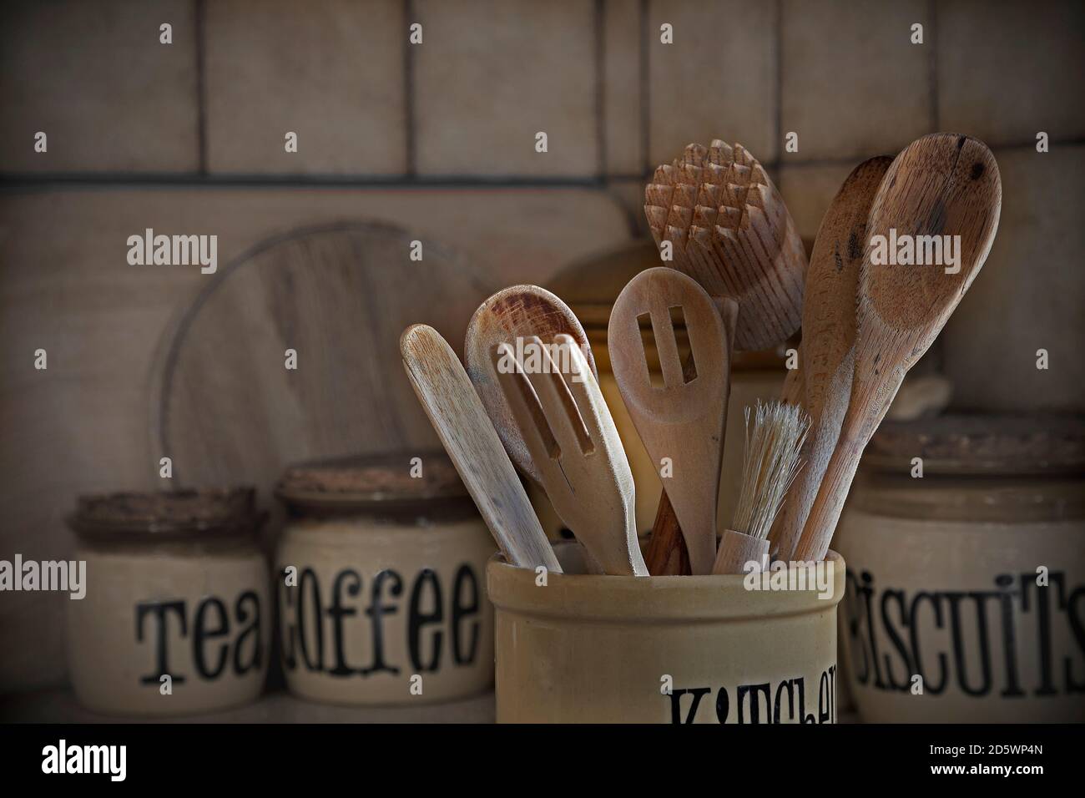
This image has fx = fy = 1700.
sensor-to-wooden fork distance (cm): 69.2
